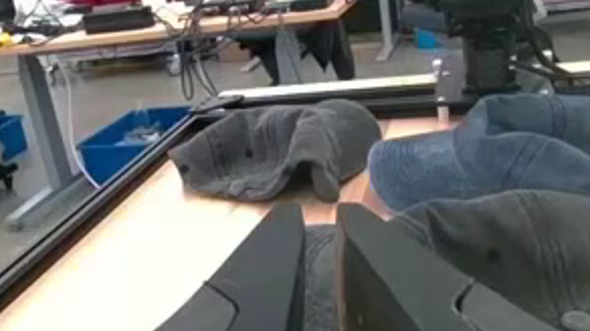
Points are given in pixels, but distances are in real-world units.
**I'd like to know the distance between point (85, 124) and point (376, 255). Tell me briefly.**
About 389.7 cm, straight-line.

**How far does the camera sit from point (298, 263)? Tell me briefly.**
Roughly 8.5 cm from the viewpoint.

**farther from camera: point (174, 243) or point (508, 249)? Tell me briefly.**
point (174, 243)

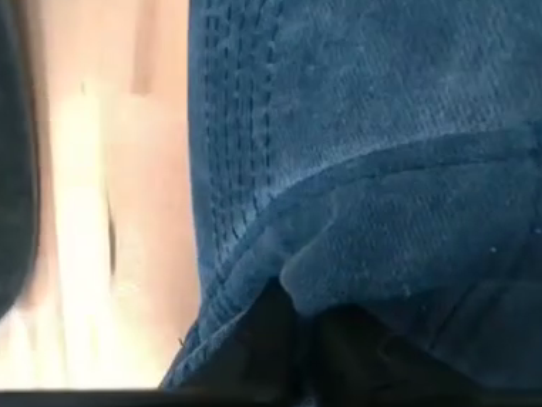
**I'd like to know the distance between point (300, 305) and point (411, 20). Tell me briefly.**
About 6.8 cm, straight-line.

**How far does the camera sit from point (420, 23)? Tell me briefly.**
Roughly 10.4 cm from the viewpoint.

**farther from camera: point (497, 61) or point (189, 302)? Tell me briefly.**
point (189, 302)

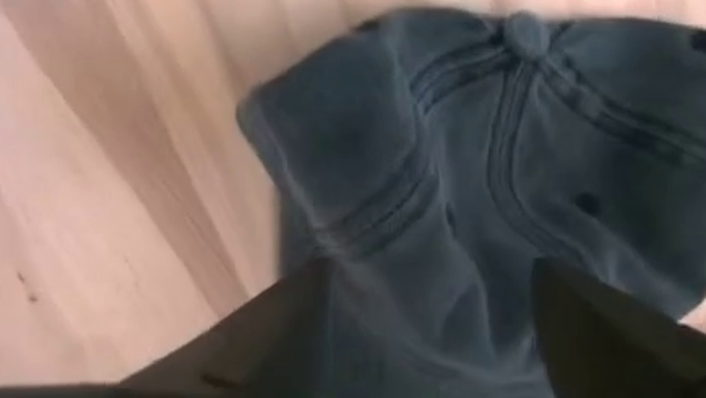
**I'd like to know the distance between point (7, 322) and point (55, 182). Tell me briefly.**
About 4.8 cm, straight-line.

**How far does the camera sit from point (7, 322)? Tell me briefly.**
Roughly 16.8 cm from the viewpoint.

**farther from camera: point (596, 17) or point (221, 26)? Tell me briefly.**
point (596, 17)

